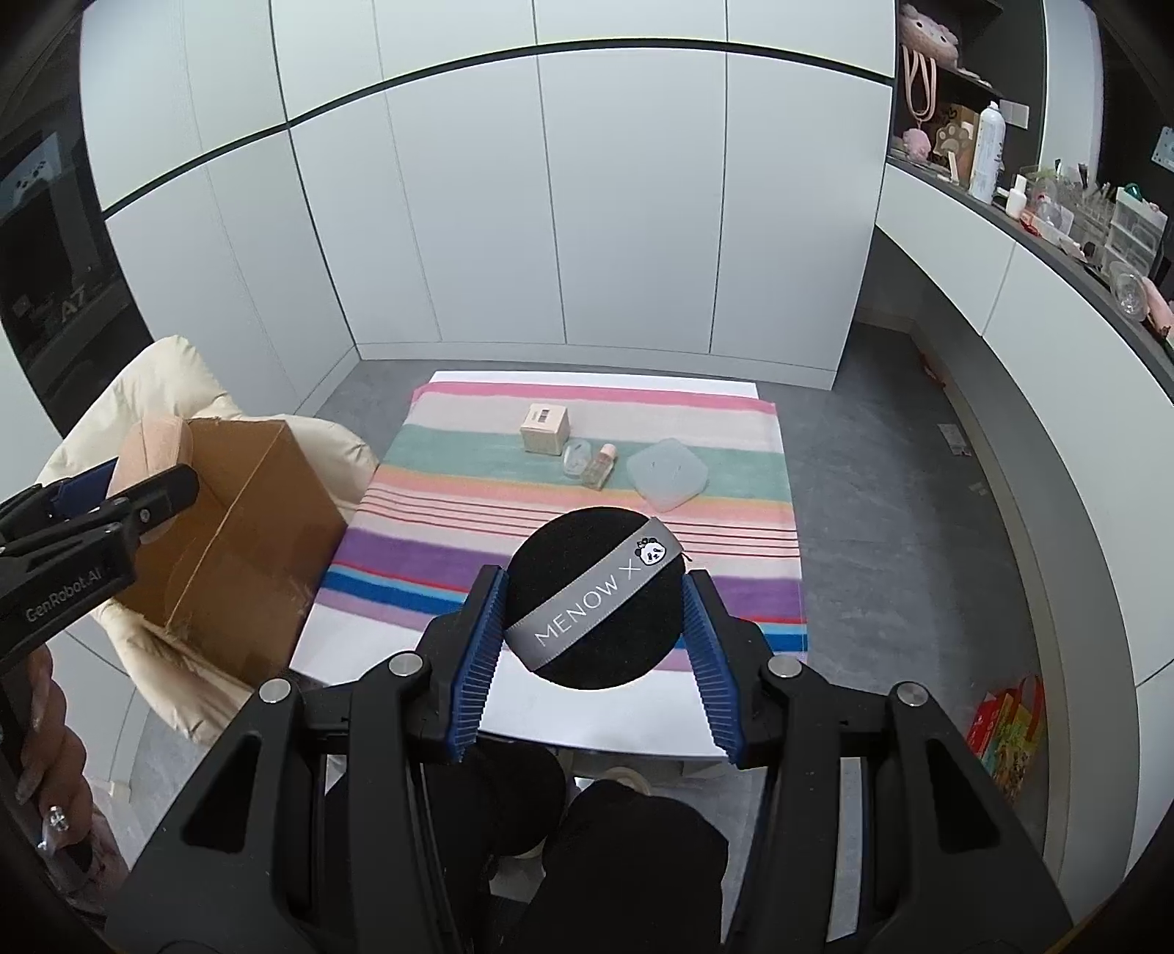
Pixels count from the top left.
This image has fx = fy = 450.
When the little bottle and the round black puff are compared by distance to the camera, the closer is the round black puff.
Between the small beige carton and the table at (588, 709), the more distant from the lens is the small beige carton.
